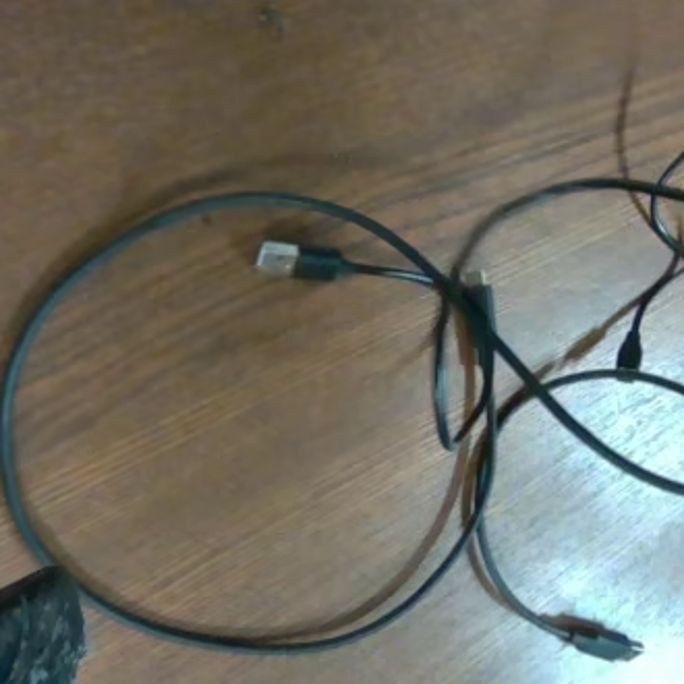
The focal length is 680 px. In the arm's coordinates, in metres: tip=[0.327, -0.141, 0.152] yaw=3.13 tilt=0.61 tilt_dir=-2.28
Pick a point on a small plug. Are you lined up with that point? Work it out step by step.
Small plug: at (287, 260)
Where the gripper would land if it went straight down: (229, 464)
Error right in the picture: about 0.019 m
Error up in the picture: about 0.075 m
Picture right, in the arm's axes = (cos(yaw), sin(yaw)) = (cos(3.13), sin(3.13)) = (-1.000, 0.012)
Picture up, in the arm's axes = (-sin(yaw), cos(yaw)) = (-0.012, -1.000)
Move = error right * picture right + error up * picture up = 0.019 * (-1.000, 0.012) + 0.075 * (-0.012, -1.000) = (-0.020, -0.075) m
New position = tip + move = (0.327, -0.141) + (-0.020, -0.075) = (0.307, -0.216) m
Distance to move = sqrt((-0.020)^2 + (-0.075)^2) = 0.078 m
Lined up (within 0.02 m)? 0.078 >= 0.02, so no
